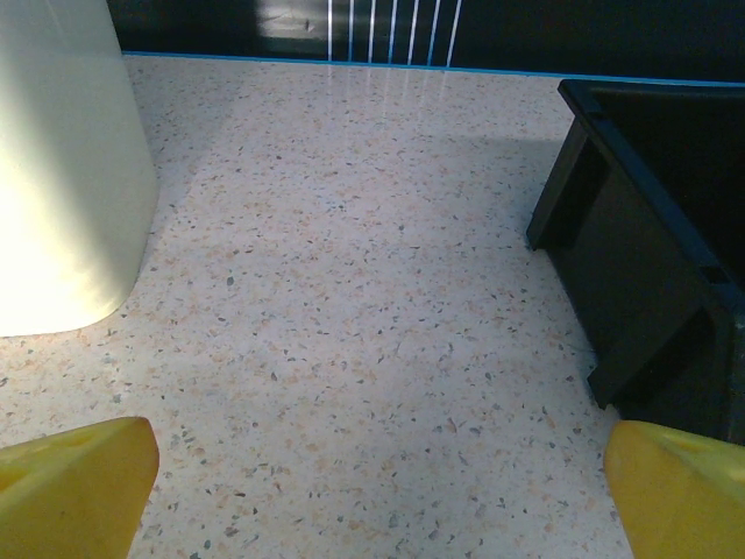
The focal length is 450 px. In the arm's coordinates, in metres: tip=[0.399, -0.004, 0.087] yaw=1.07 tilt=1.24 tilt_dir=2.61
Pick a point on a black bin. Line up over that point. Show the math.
Black bin: pixel (637, 221)
Spot straight below the gripper: (357, 542)
Gap right in the image ~ 0.098 m
Gap up in the image ~ 0.094 m
Image right, in the arm's axes = (cos(yaw), sin(yaw)) = (cos(1.07), sin(1.07)) = (0.480, 0.877)
Image up, in the arm's axes = (-sin(yaw), cos(yaw)) = (-0.877, 0.480)
Move = gap right * image right + gap up * image up = 0.098 * (0.480, 0.877) + 0.094 * (-0.877, 0.480) = (-0.035, 0.131) m
Goal = tip + move = (0.399, -0.004) + (-0.035, 0.131) = (0.364, 0.127) m
Length of the move = sqrt((-0.035)**2 + 0.131**2) = 0.136 m
Lined up to begin with (within 0.02 m)? 0.136 >= 0.02, so no
